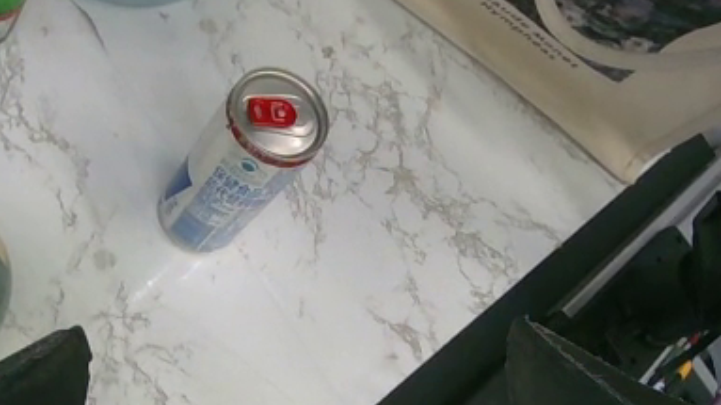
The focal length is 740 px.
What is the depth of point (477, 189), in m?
0.585
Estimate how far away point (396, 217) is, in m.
0.540
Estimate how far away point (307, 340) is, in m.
0.473
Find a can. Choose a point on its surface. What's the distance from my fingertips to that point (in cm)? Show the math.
Where the fingertips would meet: pixel (294, 341), depth ≈ 14.9 cm
Can: pixel (268, 129), depth ≈ 35.1 cm
Forward = object depth - fingertip depth = 35.1 - 14.9 = 20.2 cm
Right of the fingertips ≈ -1.5 cm
Down from the fingertips ≈ -7.6 cm
Total distance = √(forward² + right² + down²) = √(20.2² + (-1.5)² + (-7.6)²) = 21.6 cm
